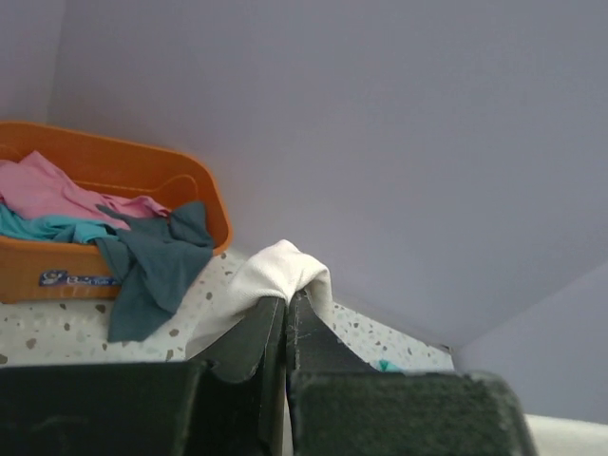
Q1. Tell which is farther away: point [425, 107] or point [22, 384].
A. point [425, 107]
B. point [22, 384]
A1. A

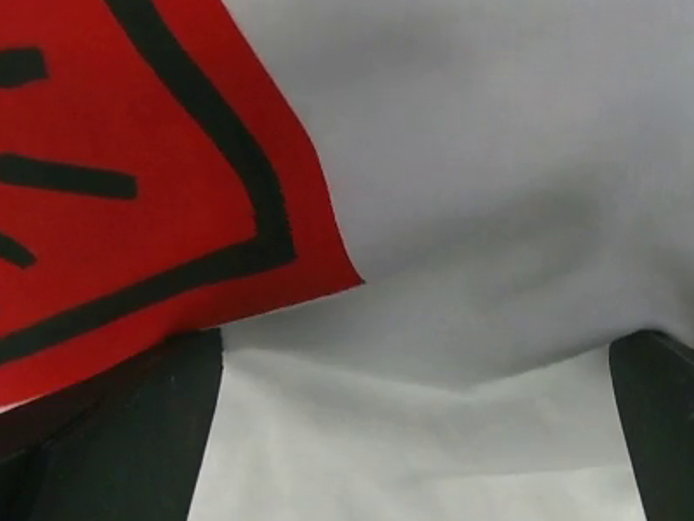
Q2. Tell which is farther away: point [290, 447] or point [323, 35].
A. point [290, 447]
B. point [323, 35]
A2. A

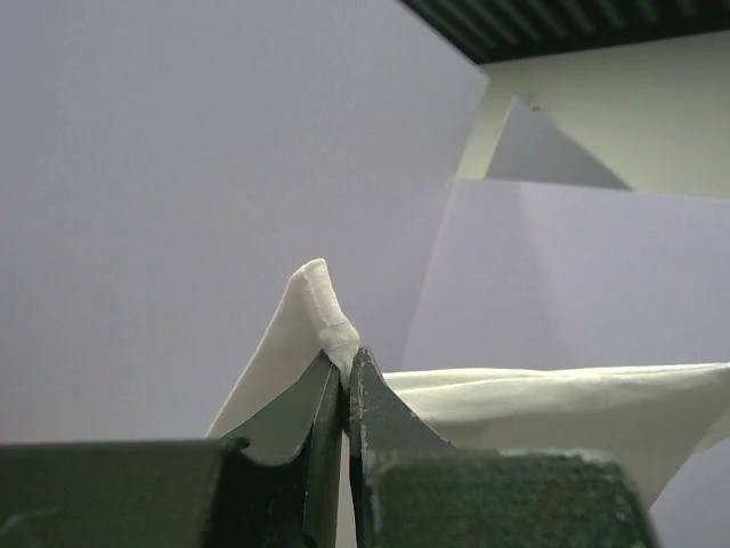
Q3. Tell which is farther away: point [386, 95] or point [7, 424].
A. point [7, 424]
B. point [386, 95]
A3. B

